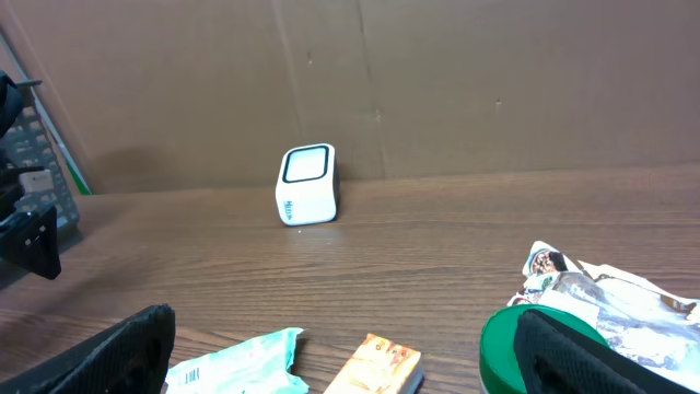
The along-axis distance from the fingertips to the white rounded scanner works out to 0.411 m.
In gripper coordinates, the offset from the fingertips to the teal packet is 0.084 m to the left, 0.182 m down and 0.136 m forward.
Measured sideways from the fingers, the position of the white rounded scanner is 0.061 m to the left.
